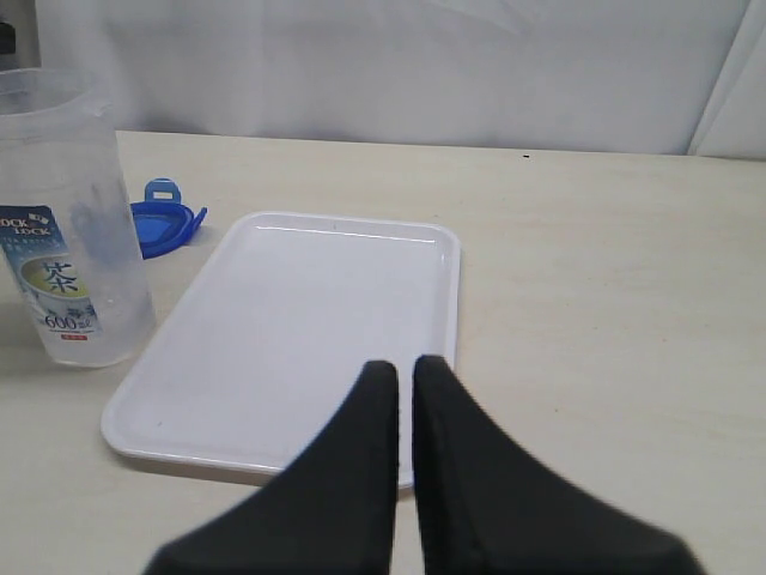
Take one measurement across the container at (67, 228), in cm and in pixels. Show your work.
Physical size ≈ 18.2 cm
Edges: (30, 69), (98, 367)
Size in the image = √((98 - 30)² + (367 - 69)²) = 306 px
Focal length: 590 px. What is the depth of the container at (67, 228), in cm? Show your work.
Depth = focal length · physical size / size in the image = 590 · 18.2 / 306 = 35.1 cm
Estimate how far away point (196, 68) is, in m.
0.69
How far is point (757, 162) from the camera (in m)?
0.69
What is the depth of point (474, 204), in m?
0.59
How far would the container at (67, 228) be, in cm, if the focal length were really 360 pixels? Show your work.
Depth = focal length · physical size / size in the image = 360 · 18.2 / 306 = 21.4 cm
